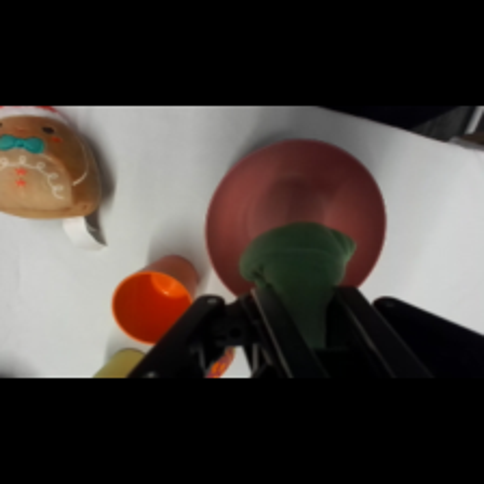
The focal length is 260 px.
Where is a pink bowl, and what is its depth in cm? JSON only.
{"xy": [284, 184], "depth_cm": 29.5}
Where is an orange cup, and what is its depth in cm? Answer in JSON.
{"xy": [148, 305], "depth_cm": 30.0}
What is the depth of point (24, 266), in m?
0.324
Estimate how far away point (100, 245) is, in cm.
30.7
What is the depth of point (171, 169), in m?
0.295
